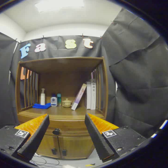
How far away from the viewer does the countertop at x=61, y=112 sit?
471 mm.
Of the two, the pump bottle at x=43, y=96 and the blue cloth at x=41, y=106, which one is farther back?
The pump bottle.
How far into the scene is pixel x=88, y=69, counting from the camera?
647 mm.
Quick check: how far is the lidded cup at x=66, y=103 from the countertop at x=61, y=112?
152 mm.
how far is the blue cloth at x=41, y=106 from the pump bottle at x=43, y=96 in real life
133 mm.
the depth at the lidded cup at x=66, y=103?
617 mm.
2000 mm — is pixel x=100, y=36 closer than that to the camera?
Yes.
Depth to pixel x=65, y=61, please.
426 mm.
